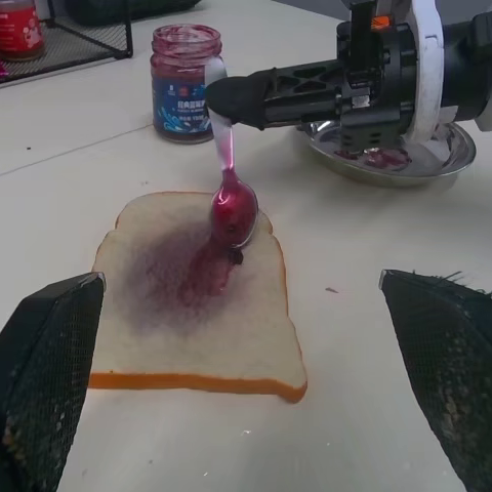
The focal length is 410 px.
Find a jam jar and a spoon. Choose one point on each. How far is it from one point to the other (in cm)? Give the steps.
Jam jar: pixel (182, 46), depth ~ 29.4 cm
Spoon: pixel (235, 207), depth ~ 20.9 cm
Offset in the image plane ~ 13.1 cm
Depth offset = 29.4 - 20.9 = 8.5 cm
Total distance = sqrt(offset in the image plane**2 + depth offset**2) = sqrt(13.1**2 + 8.5**2) = 15.6 cm
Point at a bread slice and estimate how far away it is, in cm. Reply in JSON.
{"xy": [230, 342], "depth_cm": 18.3}
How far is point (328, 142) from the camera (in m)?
0.34
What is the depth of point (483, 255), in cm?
25.1
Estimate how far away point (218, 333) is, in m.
0.19
